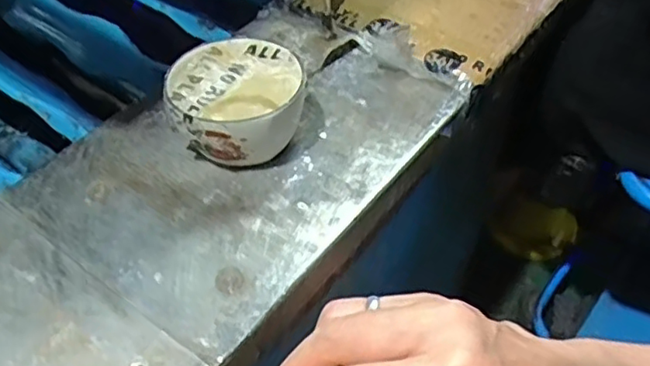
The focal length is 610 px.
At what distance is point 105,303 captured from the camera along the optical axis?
411 mm

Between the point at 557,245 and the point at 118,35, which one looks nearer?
the point at 118,35

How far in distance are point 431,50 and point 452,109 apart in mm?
81

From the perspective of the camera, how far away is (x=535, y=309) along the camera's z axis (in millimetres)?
1067

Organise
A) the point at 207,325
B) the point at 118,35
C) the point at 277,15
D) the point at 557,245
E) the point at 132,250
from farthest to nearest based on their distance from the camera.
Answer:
1. the point at 557,245
2. the point at 118,35
3. the point at 277,15
4. the point at 132,250
5. the point at 207,325

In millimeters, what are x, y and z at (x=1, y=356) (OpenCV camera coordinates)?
(-206, 110, 389)

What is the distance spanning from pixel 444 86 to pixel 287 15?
19.3cm

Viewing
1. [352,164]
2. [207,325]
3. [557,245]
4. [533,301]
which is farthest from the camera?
[557,245]

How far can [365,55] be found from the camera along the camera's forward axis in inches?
23.11

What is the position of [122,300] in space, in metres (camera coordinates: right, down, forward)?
(-0.136, 0.079, 0.411)

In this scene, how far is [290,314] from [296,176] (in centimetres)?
10.9

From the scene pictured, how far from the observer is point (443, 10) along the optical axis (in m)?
0.636

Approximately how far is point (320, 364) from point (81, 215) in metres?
0.294

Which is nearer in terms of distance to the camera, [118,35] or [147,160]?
[147,160]

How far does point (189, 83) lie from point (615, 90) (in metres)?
0.463

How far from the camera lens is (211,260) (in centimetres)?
43.1

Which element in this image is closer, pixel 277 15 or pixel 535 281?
pixel 277 15

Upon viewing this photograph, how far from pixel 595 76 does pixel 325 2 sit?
0.323 m

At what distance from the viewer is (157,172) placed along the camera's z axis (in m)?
0.493

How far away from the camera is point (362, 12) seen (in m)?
0.641

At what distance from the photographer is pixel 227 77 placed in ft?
1.576

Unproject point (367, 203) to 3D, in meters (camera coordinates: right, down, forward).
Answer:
(0.032, 0.015, 0.461)

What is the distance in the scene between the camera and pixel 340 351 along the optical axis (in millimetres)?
236
